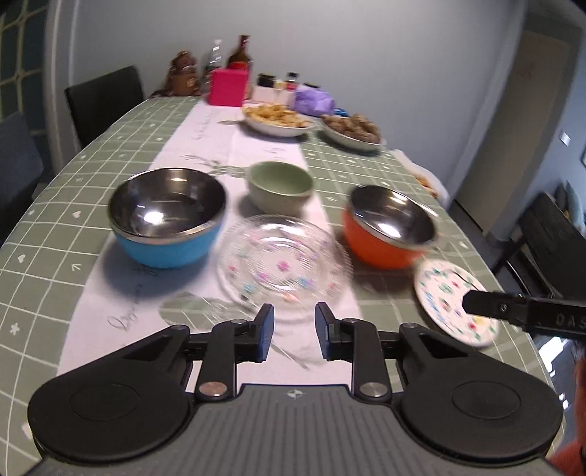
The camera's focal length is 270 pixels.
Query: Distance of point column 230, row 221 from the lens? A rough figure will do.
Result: 35 centimeters
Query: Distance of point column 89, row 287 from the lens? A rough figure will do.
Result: 22 centimeters
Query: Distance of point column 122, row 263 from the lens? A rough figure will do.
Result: 26 centimeters
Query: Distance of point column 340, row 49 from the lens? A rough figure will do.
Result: 90 centimeters
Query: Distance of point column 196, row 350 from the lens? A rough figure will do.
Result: 9 centimeters
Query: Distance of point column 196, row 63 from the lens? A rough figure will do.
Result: 84 centimeters
